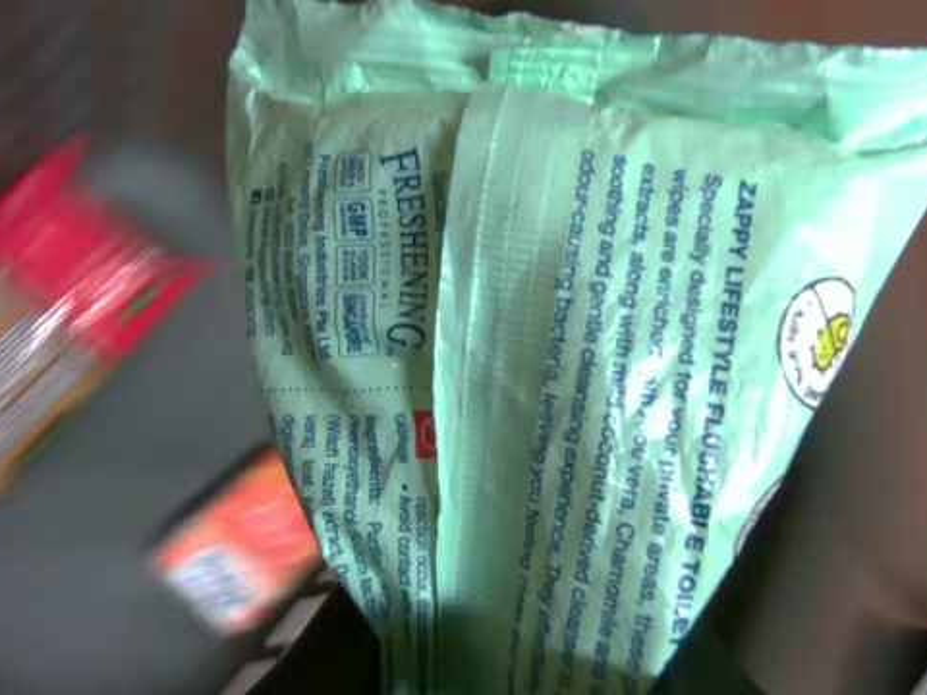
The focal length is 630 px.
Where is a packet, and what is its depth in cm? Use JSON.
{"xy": [692, 199], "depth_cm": 6.0}
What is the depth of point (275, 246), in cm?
7.0
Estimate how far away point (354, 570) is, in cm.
6.8
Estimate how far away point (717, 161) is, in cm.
6.0
